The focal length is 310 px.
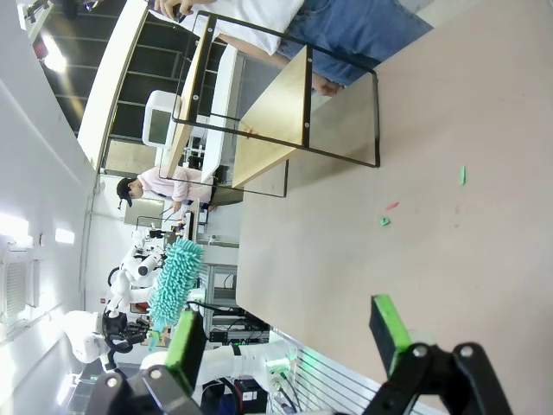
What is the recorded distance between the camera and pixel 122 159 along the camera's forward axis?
5572 millimetres

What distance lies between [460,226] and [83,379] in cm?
579.5

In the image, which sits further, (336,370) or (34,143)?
(34,143)

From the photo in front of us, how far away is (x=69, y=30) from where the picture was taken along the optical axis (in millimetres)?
4268

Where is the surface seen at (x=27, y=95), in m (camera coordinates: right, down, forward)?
(-2.299, -1.086, 2.044)

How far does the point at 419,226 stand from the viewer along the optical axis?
43.8cm

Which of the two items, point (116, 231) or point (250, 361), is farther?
point (116, 231)

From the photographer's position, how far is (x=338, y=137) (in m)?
0.68

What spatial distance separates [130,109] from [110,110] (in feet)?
1.76

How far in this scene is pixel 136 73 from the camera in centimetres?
542.5

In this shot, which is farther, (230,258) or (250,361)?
(230,258)

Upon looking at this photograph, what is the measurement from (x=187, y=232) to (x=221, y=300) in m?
0.64

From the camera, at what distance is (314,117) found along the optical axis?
786 mm

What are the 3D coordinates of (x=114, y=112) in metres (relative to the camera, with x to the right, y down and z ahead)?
(-3.171, -1.964, 5.291)

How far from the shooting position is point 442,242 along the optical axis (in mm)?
394

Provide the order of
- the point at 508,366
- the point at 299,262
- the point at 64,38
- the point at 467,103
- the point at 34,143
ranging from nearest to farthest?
the point at 508,366 < the point at 467,103 < the point at 299,262 < the point at 34,143 < the point at 64,38

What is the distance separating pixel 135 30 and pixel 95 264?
4.65 metres

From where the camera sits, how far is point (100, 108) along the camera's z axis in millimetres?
4808

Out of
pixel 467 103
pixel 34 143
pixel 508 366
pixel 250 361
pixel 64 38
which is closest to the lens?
pixel 508 366

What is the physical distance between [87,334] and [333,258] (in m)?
0.78

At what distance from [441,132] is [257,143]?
397 mm

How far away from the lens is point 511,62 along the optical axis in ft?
0.95

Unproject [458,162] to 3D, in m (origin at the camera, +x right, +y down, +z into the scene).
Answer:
(0.252, -0.070, 0.379)
